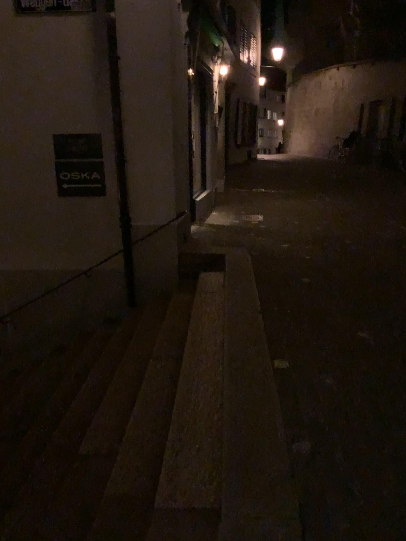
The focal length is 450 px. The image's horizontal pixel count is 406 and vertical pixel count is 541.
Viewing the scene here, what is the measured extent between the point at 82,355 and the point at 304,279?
2.48 metres

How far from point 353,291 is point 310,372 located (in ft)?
5.34

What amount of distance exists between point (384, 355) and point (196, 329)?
1511mm

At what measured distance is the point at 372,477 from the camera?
183 cm

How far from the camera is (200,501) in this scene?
193 centimetres

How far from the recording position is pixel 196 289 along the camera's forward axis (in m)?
4.91

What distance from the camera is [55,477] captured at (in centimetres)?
270

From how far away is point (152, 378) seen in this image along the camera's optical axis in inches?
127

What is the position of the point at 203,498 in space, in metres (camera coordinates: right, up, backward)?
(0.00, -1.02, -1.94)

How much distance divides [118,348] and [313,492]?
9.47ft

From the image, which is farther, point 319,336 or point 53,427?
point 53,427

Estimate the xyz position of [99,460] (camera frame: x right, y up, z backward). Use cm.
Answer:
(-61, -117, -267)

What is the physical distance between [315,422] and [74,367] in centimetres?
307

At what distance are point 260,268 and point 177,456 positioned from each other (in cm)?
275

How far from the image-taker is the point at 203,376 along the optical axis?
295 centimetres

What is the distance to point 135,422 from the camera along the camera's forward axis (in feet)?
9.21

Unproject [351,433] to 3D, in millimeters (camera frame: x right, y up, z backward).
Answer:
(703, -797, -2109)

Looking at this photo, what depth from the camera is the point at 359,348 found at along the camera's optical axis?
9.74 ft

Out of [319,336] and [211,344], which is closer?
[319,336]

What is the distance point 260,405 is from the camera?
90.4 inches
